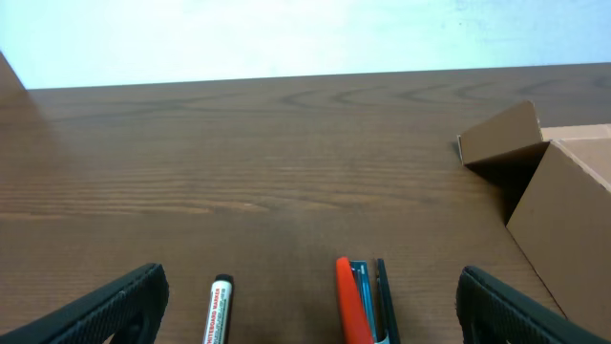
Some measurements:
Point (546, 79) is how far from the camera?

53.6 centimetres.

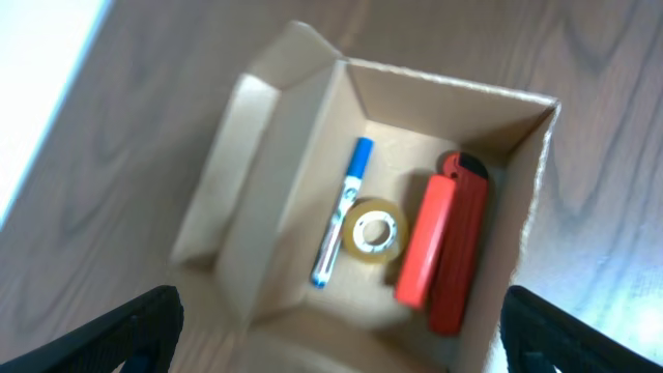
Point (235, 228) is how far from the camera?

31.3 centimetres.

